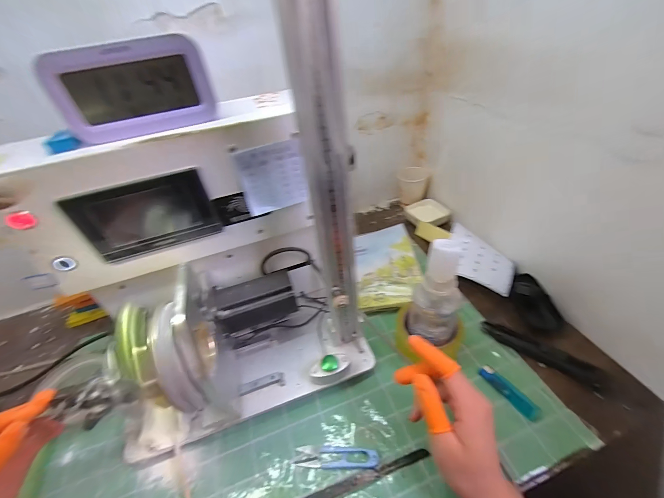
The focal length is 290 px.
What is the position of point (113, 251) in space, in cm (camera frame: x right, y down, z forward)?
(-24.7, 0.3, 33.0)

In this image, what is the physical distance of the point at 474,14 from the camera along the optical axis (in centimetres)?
49.2

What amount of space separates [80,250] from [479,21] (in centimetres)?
67.1

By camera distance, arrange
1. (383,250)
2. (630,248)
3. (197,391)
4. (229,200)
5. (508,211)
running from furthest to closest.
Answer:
(383,250) > (508,211) > (630,248) > (229,200) > (197,391)

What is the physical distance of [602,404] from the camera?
0.376 meters

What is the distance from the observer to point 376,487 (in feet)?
1.106

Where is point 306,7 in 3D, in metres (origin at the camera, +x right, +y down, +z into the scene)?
(-0.017, -0.161, 0.195)

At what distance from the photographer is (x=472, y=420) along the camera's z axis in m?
0.287

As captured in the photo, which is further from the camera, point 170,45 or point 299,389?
point 299,389

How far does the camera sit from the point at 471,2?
0.491 m

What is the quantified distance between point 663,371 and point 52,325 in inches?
39.46

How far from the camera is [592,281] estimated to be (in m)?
0.434

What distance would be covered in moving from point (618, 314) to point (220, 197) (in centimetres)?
55.8

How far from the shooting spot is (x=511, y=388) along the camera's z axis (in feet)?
1.310

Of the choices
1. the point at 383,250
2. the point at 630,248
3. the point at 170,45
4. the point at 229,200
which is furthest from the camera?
the point at 383,250

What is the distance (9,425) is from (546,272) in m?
0.723

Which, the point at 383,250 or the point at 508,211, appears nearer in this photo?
the point at 508,211

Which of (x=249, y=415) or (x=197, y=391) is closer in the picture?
(x=197, y=391)

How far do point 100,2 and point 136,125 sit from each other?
0.986 ft

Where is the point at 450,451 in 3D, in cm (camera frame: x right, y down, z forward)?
(11.7, 19.9, 28.7)

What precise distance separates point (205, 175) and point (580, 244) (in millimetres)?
533

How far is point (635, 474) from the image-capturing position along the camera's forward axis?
0.444 meters

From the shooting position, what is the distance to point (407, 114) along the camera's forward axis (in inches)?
26.02
